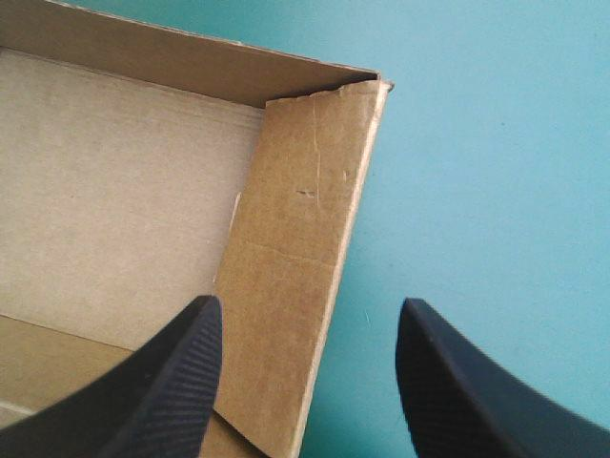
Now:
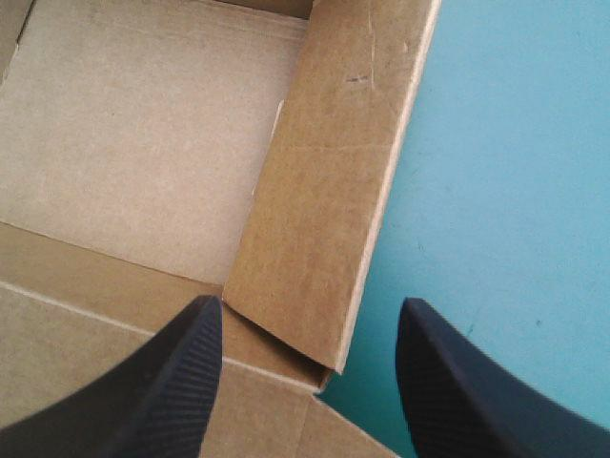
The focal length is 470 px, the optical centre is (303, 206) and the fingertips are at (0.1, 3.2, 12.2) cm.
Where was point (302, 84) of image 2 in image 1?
[257, 182]
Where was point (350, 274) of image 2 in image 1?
[300, 382]
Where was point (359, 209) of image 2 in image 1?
[308, 321]
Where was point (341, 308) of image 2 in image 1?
[293, 413]
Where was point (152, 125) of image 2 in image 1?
[112, 207]
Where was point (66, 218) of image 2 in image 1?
[28, 299]
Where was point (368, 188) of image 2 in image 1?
[315, 303]
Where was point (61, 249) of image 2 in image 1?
[25, 331]
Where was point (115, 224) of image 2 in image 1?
[78, 304]
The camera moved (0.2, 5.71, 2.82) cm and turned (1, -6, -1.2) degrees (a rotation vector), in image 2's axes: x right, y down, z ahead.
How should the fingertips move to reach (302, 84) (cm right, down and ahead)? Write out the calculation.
In image 1: (257, 182)
Lens distortion: small
Without the rotation = (257, 182) rotated by (-1, 6, 1.2) degrees = (307, 190)
Parallax in y = 190 - 84 = 106 px
Pixels from centre = 190 - 206 = -16 px
Depth = (focal length * move down - pixels from centre * move ahead) / parallax = (470 * 5.71 - (-16) * 2.82) / 106 = (2683.7 - (-45.12)) / 106 = 2728.82 / 106 = 25.7 cm
Right of the camera = (x - centre x) * depth / focal length = (302 - 303) * 25.7 / 470 = -0.1 cm
Down from the camera = (y - centre y) * depth / focal length = (84 - 206) * 25.7 / 470 = -6.7 cm
From the fingertips = (right, down, depth) - fingertips = (-0.1, -6.7, 25.7) - (0.1, 3.2, 12.2) = (-0.2, -9.9, 13.5) cm
If I closed now, would that point be between the fingertips? no
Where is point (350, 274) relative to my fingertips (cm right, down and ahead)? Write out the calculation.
In image 1: (300, 382)
Lens distortion: small
Without the rotation = (300, 382) rotated by (-1, 6, 1.2) degrees = (346, 393)
Parallax in y = 393 - 274 = 119 px
Pixels from centre = 393 - 206 = 187 px
Depth = (focal length * move down - pixels from centre * move ahead) / parallax = (470 * 5.71 - 187 * 2.82) / 119 = (2683.7 - 527.34) / 119 = 2156.36 / 119 = 18.1 cm
Right of the camera = (x - centre x) * depth / focal length = (350 - 303) * 18.1 / 470 = 1.8 cm
Down from the camera = (y - centre y) * depth / focal length = (274 - 206) * 18.1 / 470 = 2.6 cm
From the fingertips = (right, down, depth) - fingertips = (1.8, 2.6, 18.1) - (0.1, 3.2, 12.2) = (1.7, -0.6, 5.9) cm
If I closed now, would that point be between the fingertips? no
